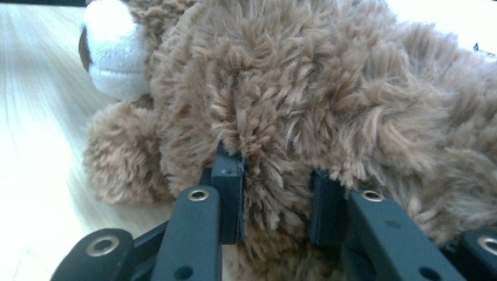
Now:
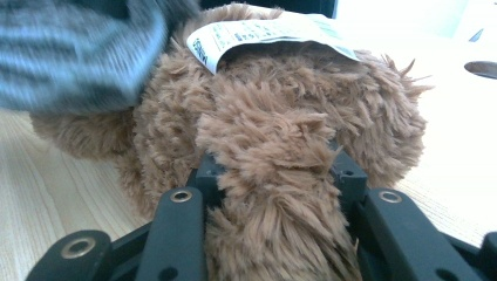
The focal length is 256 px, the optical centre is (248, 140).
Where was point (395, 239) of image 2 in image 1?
on the gripper
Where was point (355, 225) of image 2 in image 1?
on the gripper
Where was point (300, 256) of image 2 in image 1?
out of view
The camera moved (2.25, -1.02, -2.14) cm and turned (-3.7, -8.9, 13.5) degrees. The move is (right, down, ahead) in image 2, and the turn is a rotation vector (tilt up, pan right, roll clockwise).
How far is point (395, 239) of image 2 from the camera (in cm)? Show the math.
Same point in image 1: it moves with the camera, so can't triangulate
Depth ≈ 5.5 cm
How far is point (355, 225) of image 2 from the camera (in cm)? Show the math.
Same point in image 1: it moves with the camera, so can't triangulate
Depth ≈ 7.2 cm
